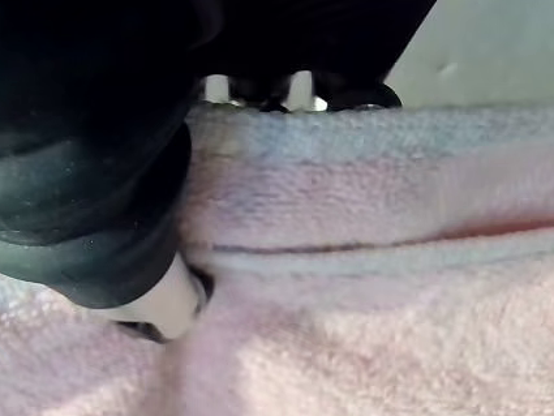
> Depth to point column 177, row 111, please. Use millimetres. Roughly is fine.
Along the camera's viewing axis, point column 177, row 111 is 63 millimeters out.
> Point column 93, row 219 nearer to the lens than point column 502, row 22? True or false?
True.
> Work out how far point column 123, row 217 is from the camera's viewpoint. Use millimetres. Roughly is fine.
From the lens, point column 123, row 217 is about 60 millimeters away.
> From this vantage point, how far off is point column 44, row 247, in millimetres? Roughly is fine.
The z-distance from the camera to point column 44, row 247 is 57 millimeters.
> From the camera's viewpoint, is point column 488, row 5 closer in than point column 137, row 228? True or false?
False.
